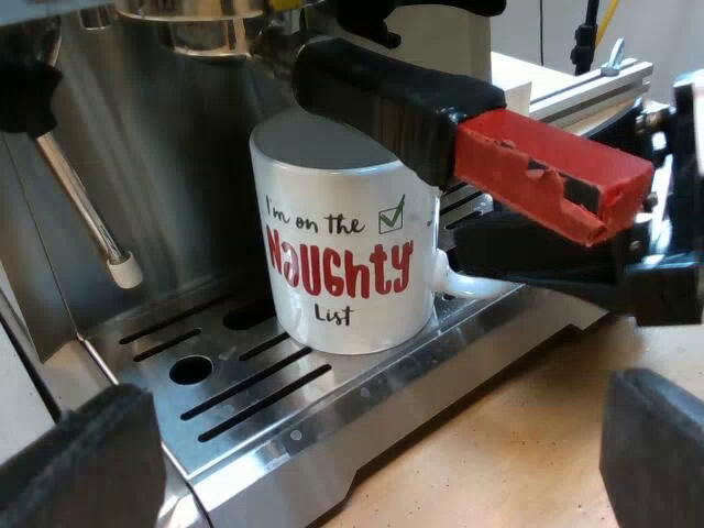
**Compare the depth of the drip tray @ <275, 407> and the holder handle @ <550, 176>; which is closer to the camera?**
holder handle

**From the camera's point of view, is the point at <565, 458> or the point at <649, 261> farther away?**
point at <565, 458>

**which one closer to camera, the point at <598, 287> or the point at <421, 70>?**
point at <421, 70>

**Depth check: is the point at <678, 305> in front of the point at <270, 172> from the camera's point of view?**
Yes

**For this image, determine the depth of the point at <520, 242>. Answer in centimeters. Number only.**
26

